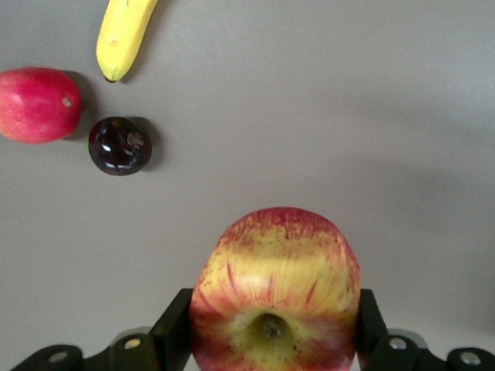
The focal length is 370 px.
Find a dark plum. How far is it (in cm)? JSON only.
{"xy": [120, 146], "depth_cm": 36.0}
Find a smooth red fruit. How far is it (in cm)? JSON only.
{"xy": [32, 104], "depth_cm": 33.3}
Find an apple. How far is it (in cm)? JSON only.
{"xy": [275, 302], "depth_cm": 12.3}
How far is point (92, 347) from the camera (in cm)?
49.7
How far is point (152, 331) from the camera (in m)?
0.12
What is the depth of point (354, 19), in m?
0.37
